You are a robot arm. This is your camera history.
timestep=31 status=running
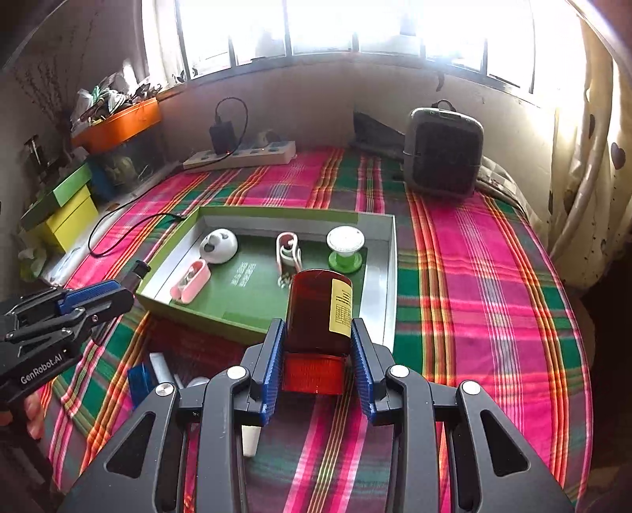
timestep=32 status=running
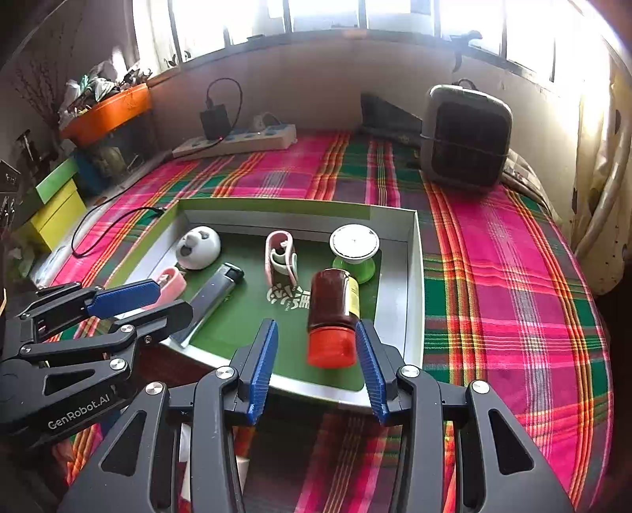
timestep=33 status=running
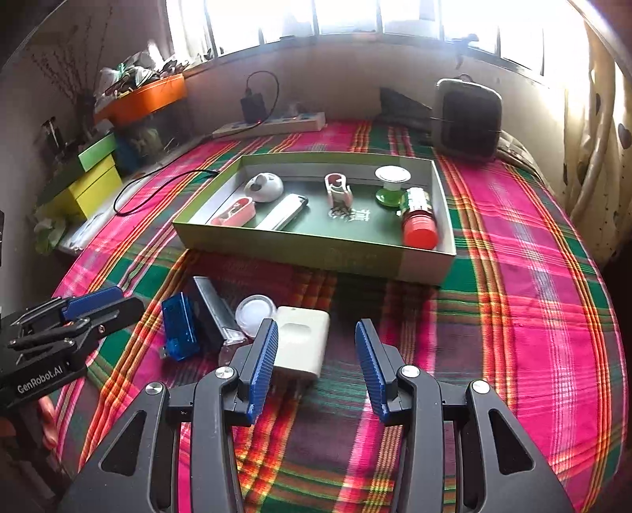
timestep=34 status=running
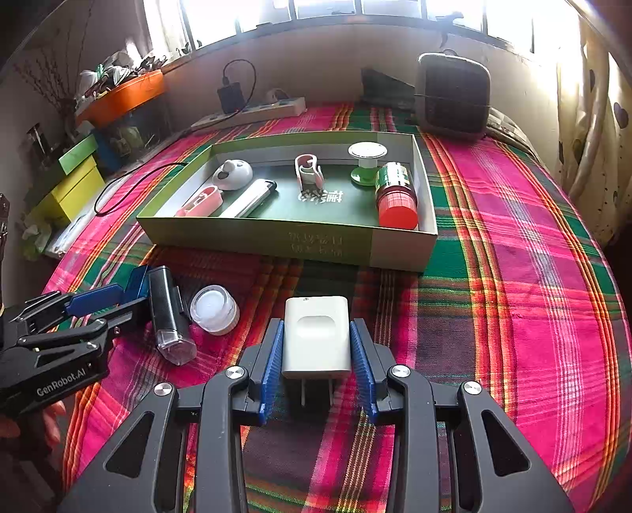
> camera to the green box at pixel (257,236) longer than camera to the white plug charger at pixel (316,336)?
Yes
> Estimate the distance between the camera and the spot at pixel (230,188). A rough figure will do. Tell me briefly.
Looks like 23 centimetres.
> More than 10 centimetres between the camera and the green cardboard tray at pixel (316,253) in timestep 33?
Yes
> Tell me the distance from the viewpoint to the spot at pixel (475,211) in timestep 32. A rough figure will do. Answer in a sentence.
I'd say 24 centimetres.
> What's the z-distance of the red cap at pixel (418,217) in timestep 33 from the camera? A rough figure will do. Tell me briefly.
Looks like 18 centimetres.
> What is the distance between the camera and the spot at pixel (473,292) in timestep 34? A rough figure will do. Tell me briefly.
Somewhere near 13 centimetres.
